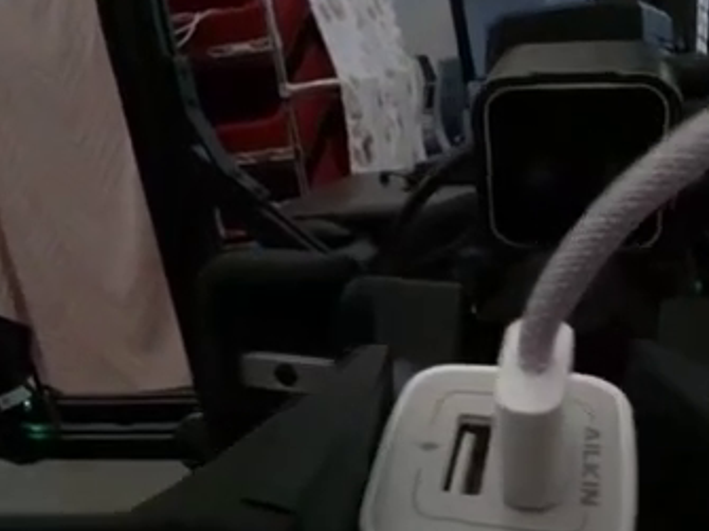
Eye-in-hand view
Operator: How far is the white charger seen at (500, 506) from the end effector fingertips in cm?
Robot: approximately 3.6 cm
